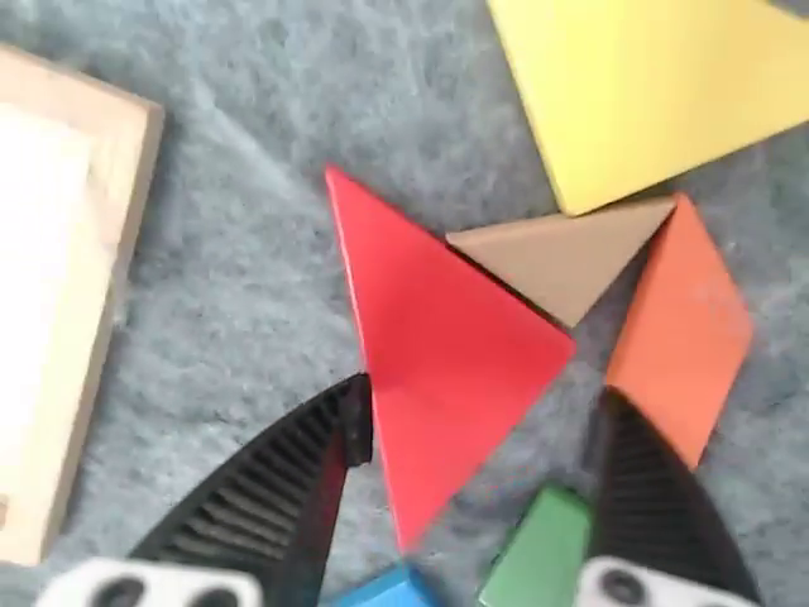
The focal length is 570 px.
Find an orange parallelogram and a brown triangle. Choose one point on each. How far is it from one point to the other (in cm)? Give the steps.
Orange parallelogram: pixel (683, 331), depth ≈ 12.9 cm
Brown triangle: pixel (564, 259), depth ≈ 12.5 cm
Difference across the image ≈ 3.2 cm
Depth difference = 12.9 - 12.5 = 0.4 cm
Total distance = √(difference across the image² + depth difference²) = √(3.2² + 0.4²) = 3.2 cm
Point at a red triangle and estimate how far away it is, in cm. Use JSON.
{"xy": [441, 349], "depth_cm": 12.9}
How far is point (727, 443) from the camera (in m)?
0.144
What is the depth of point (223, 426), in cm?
14.5
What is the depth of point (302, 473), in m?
0.095
